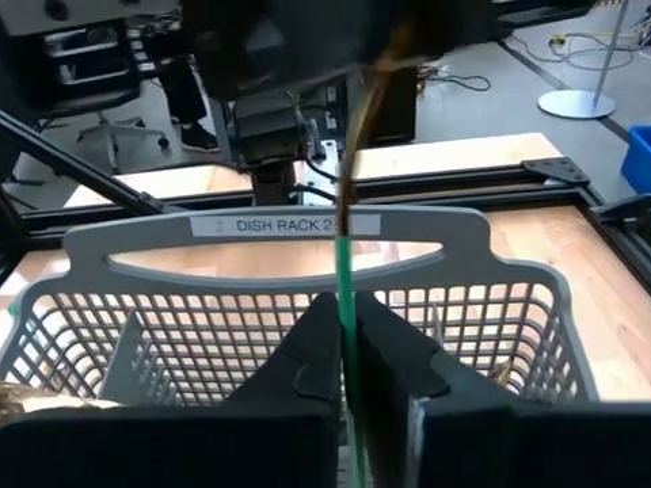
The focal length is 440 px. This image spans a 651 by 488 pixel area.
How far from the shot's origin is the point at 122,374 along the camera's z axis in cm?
27.0

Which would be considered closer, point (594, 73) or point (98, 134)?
point (98, 134)

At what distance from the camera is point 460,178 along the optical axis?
586mm

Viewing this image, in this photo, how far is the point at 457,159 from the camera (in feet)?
2.15

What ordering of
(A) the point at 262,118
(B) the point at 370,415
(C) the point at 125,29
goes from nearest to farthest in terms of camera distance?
1. (B) the point at 370,415
2. (C) the point at 125,29
3. (A) the point at 262,118

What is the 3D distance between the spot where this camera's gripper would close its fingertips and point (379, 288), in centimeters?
15.1

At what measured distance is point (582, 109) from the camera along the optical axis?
8.999 feet

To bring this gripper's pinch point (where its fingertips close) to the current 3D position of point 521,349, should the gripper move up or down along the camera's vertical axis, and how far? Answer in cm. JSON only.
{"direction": "down", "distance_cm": 5.0}

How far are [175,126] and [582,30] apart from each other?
349.4cm

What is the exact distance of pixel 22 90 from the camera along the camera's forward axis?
0.407ft

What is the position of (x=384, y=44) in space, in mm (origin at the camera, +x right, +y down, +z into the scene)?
(10, -33, 72)

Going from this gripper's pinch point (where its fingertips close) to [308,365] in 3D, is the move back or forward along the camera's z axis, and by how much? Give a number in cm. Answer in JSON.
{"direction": "back", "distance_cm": 4.2}

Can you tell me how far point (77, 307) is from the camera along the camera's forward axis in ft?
0.92

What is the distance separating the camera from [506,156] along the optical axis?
0.65 metres

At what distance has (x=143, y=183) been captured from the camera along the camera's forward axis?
697 millimetres

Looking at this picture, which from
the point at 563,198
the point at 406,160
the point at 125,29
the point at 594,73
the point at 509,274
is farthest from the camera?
the point at 594,73

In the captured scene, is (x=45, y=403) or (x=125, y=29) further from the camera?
(x=45, y=403)

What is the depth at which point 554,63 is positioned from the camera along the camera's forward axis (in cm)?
340.9

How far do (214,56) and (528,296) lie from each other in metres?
0.22

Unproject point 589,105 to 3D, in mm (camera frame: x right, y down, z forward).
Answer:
(1626, -860, 2789)

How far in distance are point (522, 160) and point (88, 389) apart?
56.3 centimetres

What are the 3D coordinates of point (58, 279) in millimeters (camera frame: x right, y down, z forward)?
(-167, 22, 264)

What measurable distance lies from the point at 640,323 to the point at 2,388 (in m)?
0.49

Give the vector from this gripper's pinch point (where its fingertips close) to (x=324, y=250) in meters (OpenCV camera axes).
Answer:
(-0.006, -0.011, 0.415)

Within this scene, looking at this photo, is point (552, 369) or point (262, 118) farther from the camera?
point (262, 118)

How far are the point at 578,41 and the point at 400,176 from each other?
13.223ft
